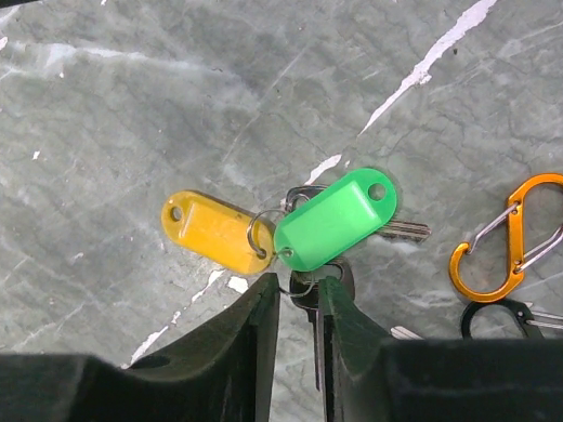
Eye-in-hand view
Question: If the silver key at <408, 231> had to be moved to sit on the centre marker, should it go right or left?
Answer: left

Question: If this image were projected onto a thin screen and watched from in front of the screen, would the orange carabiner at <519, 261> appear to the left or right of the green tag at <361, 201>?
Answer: right

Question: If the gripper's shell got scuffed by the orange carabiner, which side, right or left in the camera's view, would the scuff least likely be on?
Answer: left

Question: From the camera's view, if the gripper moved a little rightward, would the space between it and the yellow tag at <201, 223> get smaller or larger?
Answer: larger

